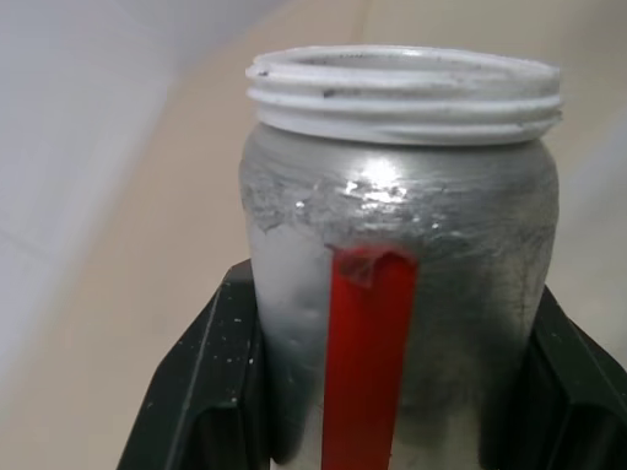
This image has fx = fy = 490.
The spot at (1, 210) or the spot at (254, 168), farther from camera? The spot at (1, 210) is more distant.
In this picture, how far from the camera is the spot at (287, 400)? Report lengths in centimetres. Roughly 6.7 centimeters from the viewpoint.
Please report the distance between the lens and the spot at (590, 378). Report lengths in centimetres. Somewhere near 6.1 centimeters.
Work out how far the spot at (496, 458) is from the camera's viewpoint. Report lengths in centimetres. The spot at (496, 458) sits about 7.0 centimeters away.
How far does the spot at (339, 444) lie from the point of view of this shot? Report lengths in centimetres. Its depth is about 6.3 centimeters.
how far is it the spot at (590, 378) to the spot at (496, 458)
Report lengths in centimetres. About 1.9 centimeters, straight-line.
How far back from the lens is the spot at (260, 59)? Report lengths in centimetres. Around 6.5 centimeters.
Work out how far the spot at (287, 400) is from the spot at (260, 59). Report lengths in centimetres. Around 4.7 centimeters, point to point.
